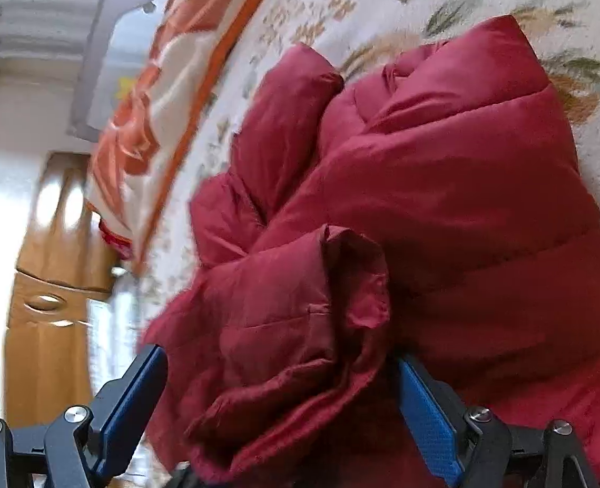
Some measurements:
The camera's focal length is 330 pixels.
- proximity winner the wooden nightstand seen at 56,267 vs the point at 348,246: The point at 348,246.
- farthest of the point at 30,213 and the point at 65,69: The point at 65,69.
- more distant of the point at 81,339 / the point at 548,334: The point at 81,339.
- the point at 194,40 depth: 571 millimetres.
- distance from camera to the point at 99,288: 1188 millimetres.
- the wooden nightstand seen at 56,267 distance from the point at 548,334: 1547 millimetres.
